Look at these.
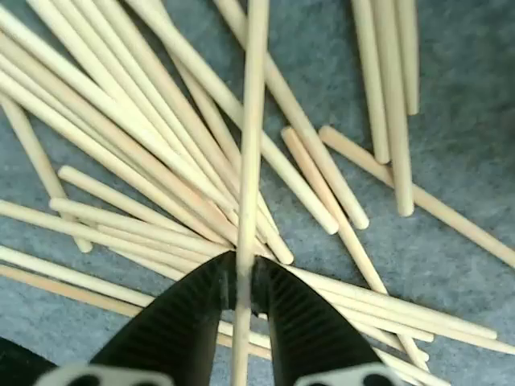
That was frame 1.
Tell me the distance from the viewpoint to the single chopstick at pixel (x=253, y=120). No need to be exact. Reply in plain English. Seen from the camera, the single chopstick at pixel (x=253, y=120) lies at a depth of 0.11 m.
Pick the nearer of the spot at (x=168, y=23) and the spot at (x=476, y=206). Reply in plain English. Looking at the spot at (x=168, y=23) and the spot at (x=476, y=206), the camera sits closer to the spot at (x=168, y=23).
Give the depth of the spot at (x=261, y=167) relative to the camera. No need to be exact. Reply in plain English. The estimated depth of the spot at (x=261, y=167) from the camera is 0.14 m.
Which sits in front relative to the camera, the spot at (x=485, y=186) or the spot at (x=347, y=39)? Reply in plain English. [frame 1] The spot at (x=485, y=186) and the spot at (x=347, y=39) differ in depth, and the closer of them is the spot at (x=347, y=39).
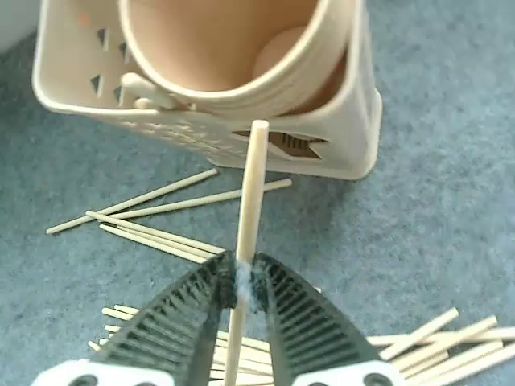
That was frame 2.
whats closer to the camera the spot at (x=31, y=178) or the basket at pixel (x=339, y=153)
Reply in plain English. Comparing the spot at (x=31, y=178) with the basket at pixel (x=339, y=153), the nearer to the camera is the basket at pixel (x=339, y=153).
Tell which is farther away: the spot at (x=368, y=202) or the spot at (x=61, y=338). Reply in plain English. Of the two, the spot at (x=368, y=202) and the spot at (x=61, y=338), the farther is the spot at (x=61, y=338).
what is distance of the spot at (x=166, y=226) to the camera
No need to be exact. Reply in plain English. Looking through the camera, the spot at (x=166, y=226) is about 0.33 m away.
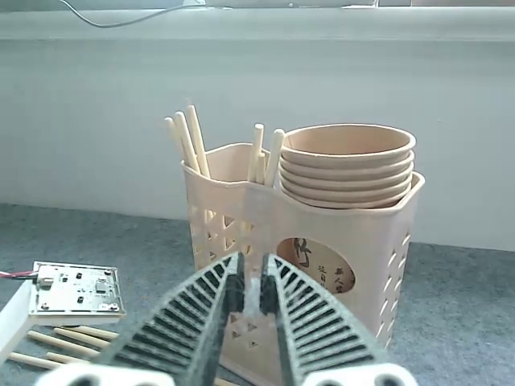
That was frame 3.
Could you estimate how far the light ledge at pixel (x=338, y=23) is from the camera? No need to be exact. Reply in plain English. Looking through the camera, the light ledge at pixel (x=338, y=23) is about 0.38 m away.
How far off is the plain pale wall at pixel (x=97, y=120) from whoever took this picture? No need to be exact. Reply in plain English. The camera sees the plain pale wall at pixel (x=97, y=120) at a depth of 0.51 m.
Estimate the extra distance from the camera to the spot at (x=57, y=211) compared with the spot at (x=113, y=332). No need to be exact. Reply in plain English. Seen from the camera, the spot at (x=57, y=211) lies further off than the spot at (x=113, y=332) by about 0.25 m.
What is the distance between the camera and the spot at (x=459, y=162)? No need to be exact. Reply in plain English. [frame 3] Along the camera's viewing axis, the spot at (x=459, y=162) is 0.43 m out.
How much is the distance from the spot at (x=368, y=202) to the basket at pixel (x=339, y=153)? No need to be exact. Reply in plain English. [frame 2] The real-world distance between the spot at (x=368, y=202) and the basket at pixel (x=339, y=153) is approximately 0.08 m.
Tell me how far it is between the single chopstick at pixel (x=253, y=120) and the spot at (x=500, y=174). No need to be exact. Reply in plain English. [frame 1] The estimated distance from the spot at (x=500, y=174) to the single chopstick at pixel (x=253, y=120) is 0.09 m.
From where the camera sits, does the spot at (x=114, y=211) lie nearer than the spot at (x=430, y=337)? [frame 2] No.
